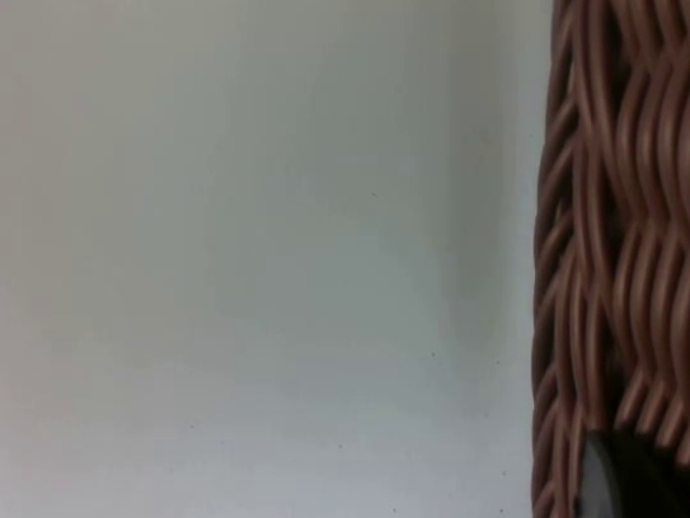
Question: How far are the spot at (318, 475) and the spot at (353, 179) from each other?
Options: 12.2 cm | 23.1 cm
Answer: 12.2 cm

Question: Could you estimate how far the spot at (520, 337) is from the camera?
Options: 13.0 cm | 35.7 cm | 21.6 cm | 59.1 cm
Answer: 35.7 cm

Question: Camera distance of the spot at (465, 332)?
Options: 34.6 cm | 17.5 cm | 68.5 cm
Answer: 34.6 cm

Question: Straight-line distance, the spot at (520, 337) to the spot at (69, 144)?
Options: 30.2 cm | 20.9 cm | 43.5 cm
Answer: 20.9 cm

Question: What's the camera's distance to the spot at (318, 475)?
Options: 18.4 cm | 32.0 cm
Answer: 32.0 cm

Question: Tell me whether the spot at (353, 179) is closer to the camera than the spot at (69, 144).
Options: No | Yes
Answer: No

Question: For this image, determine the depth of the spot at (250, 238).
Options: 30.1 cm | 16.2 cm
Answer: 30.1 cm

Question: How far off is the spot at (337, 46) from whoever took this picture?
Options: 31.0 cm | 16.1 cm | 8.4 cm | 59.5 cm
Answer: 31.0 cm

